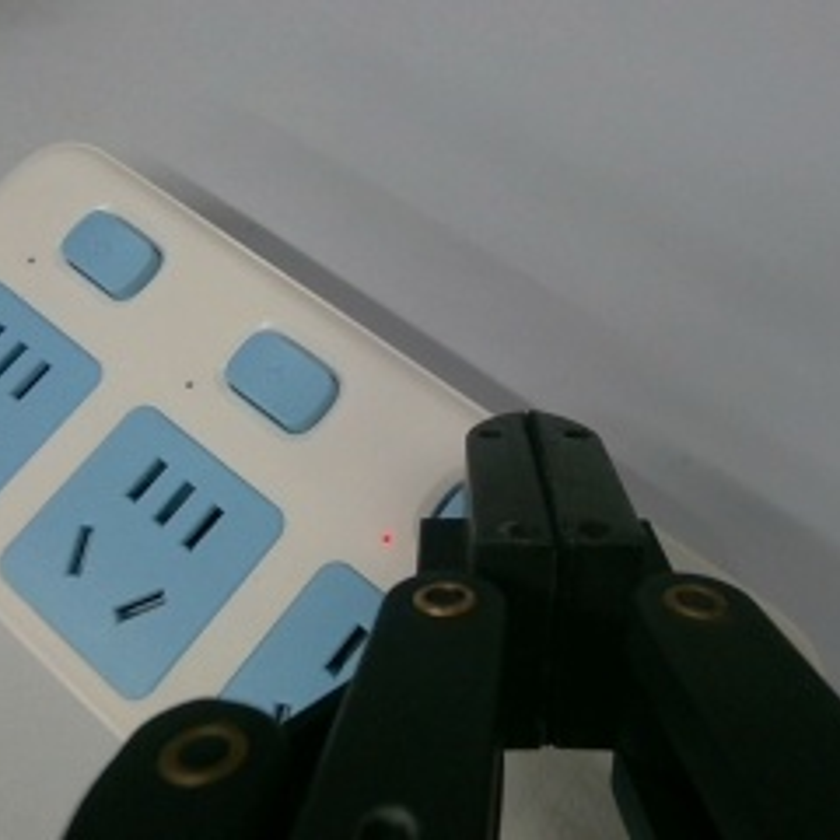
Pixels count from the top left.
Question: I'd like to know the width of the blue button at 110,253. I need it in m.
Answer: 0.012 metres.

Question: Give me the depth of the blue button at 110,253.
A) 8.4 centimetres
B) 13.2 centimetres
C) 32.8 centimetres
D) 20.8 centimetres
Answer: B

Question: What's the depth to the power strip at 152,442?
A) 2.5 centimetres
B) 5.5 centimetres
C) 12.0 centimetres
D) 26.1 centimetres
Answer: C

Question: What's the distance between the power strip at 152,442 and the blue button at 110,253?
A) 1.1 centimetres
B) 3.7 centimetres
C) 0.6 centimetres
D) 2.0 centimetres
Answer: B

